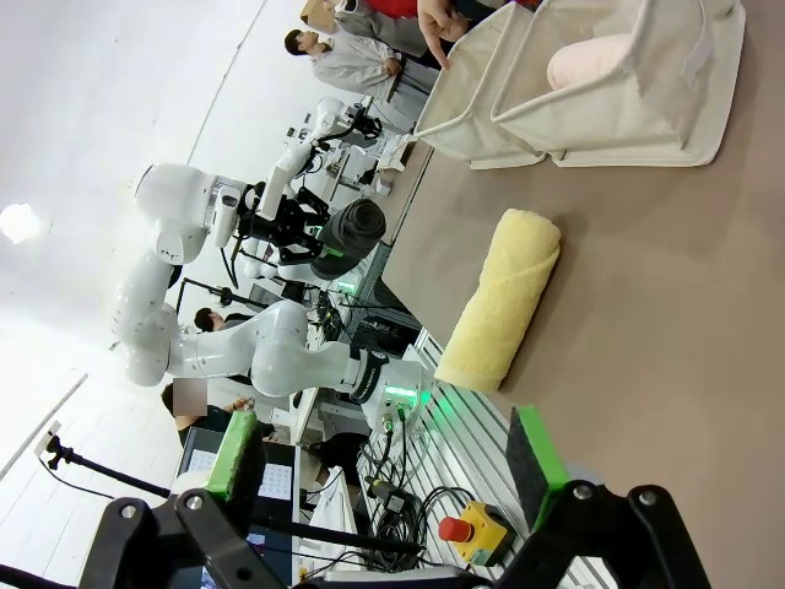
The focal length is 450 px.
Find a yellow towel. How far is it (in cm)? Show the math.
Pixel: (492, 325)
Edges: (466, 387), (538, 215)
Size in the image = √((538 − 466)² + (387 − 215)²) = 186 px
Real size ≈ 21.2 cm
Depth = focal length × real size / size in the image = 450 × 21.2 / 186 = 51.3 cm
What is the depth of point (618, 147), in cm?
40.5
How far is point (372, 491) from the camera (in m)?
1.009
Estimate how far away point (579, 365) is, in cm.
41.3
